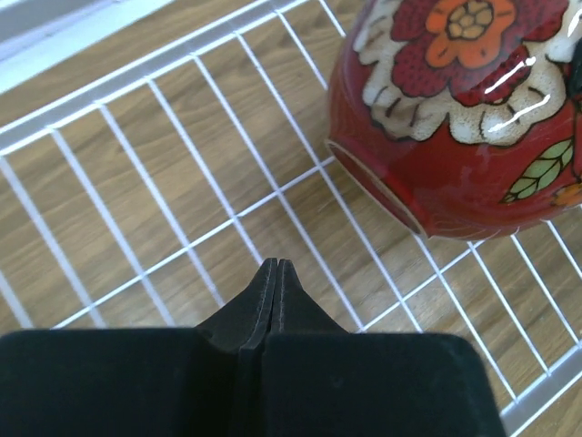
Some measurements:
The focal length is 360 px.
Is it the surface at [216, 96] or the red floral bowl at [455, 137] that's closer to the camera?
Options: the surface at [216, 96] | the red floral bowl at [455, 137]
the red floral bowl at [455, 137]
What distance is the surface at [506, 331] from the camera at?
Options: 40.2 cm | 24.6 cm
24.6 cm
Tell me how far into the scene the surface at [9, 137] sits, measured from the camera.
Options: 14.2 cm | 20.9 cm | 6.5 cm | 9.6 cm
20.9 cm
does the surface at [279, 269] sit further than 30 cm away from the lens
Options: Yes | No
No
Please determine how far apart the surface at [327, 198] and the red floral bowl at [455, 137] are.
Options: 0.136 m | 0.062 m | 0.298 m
0.136 m
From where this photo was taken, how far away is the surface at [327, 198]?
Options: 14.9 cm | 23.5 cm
23.5 cm
